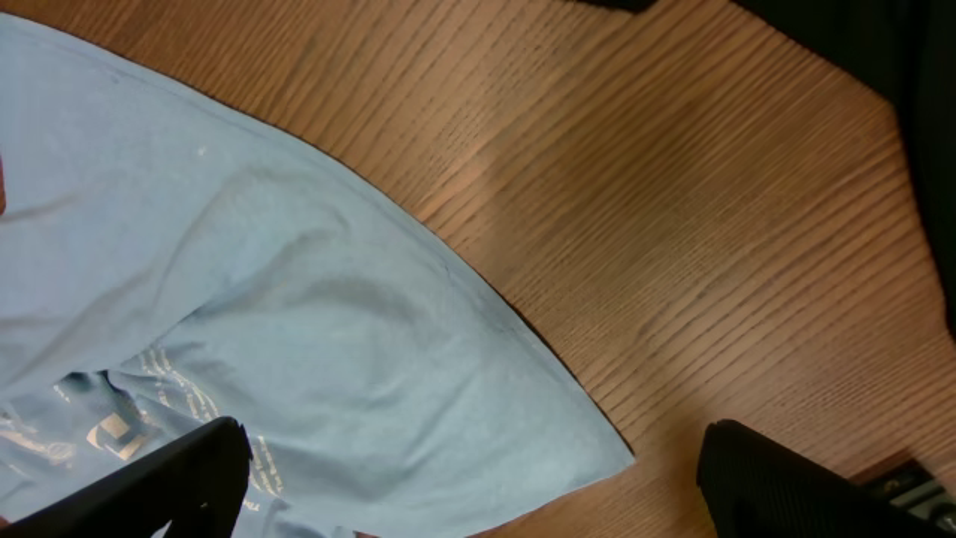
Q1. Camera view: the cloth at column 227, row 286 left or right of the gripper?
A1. left

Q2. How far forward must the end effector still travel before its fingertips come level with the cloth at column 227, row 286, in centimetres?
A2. 25 centimetres

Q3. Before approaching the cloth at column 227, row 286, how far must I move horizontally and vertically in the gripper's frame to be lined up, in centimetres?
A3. left by 19 centimetres, down by 9 centimetres

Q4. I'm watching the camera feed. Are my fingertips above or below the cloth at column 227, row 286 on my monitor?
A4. below

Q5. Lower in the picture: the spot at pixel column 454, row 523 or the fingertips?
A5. the spot at pixel column 454, row 523

